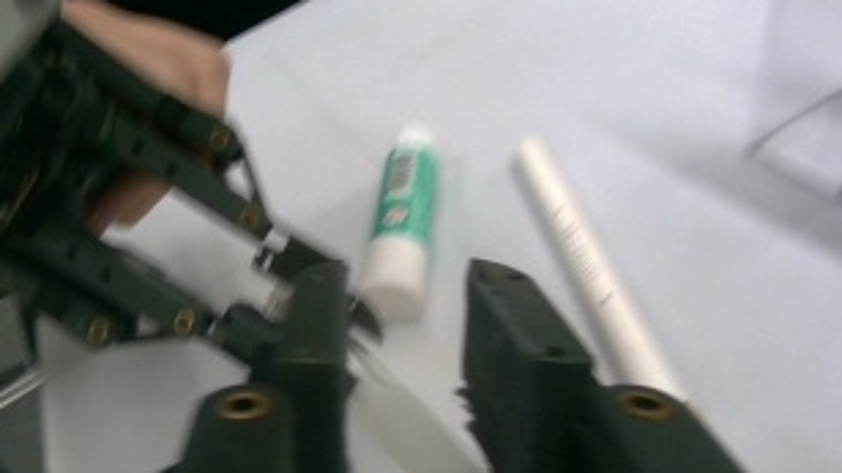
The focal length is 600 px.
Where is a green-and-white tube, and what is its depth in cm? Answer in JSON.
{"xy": [403, 220], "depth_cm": 24.0}
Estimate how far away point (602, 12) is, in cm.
33.2
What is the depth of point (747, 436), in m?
0.170
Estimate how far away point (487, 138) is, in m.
0.294
